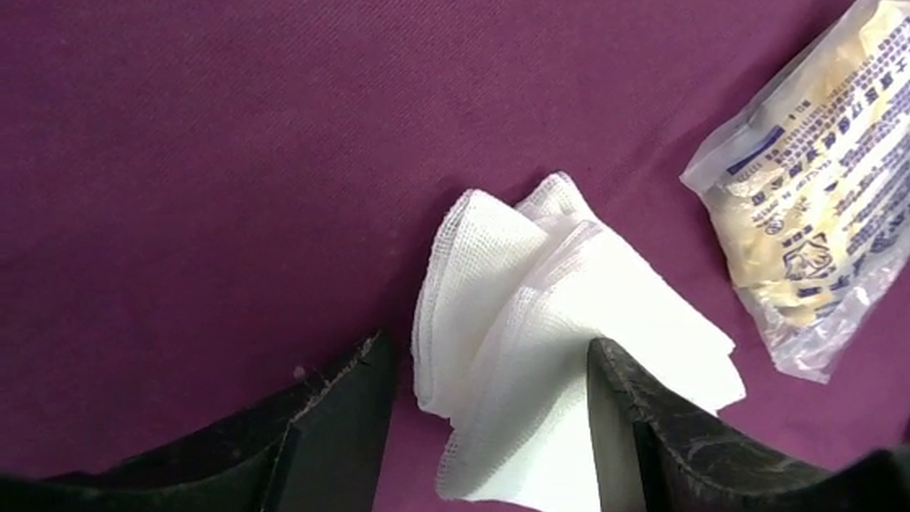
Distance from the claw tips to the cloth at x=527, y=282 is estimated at 0.9 inches.
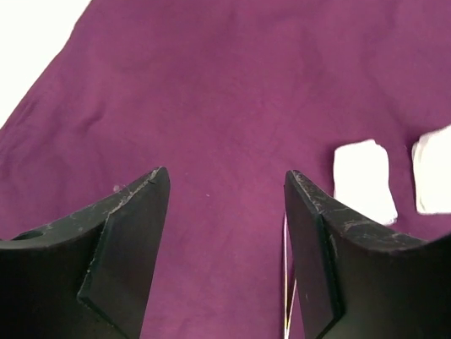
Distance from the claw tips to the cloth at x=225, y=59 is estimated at 6.1 inches.
